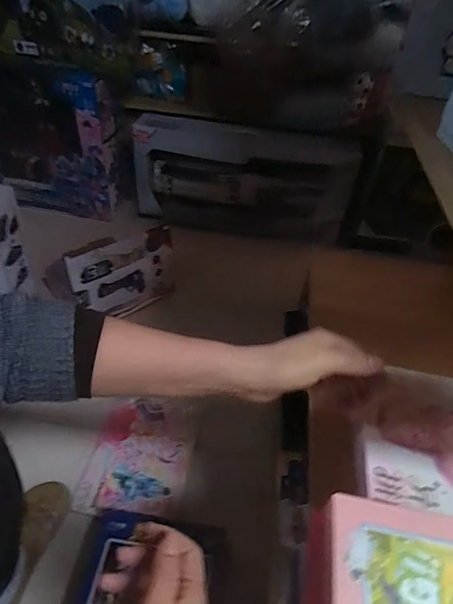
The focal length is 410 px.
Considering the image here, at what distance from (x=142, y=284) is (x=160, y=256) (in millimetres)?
100

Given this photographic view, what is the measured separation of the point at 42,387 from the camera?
1.093 feet

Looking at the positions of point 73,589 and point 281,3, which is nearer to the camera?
point 73,589

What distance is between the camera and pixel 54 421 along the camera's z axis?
943 mm

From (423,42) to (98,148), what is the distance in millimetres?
1091

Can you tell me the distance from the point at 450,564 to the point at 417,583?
27mm

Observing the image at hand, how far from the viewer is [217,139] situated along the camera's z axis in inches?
52.58

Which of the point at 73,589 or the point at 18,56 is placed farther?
the point at 18,56

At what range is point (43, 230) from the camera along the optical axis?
1433mm

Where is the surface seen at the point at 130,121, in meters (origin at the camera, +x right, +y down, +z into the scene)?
(-0.311, -0.590, 1.350)

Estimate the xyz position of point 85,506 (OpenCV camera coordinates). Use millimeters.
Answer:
(-277, 401, 813)

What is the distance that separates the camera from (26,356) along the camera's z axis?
31.5cm

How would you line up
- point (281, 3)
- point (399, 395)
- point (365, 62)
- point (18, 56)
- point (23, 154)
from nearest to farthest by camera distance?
1. point (399, 395)
2. point (281, 3)
3. point (365, 62)
4. point (18, 56)
5. point (23, 154)

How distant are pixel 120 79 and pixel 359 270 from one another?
38.82 inches

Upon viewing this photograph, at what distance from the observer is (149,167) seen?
1449 mm

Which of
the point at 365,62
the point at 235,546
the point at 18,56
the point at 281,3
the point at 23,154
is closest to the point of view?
the point at 235,546

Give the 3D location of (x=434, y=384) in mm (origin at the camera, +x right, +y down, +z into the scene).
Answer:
(225, 89, 449)

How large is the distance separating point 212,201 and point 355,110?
22.18 inches

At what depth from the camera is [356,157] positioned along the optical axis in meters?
1.270

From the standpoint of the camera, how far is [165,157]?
1408mm

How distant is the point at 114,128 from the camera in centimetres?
133.4

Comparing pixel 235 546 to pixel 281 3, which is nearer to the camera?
pixel 235 546

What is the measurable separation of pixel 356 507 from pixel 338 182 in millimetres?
1234
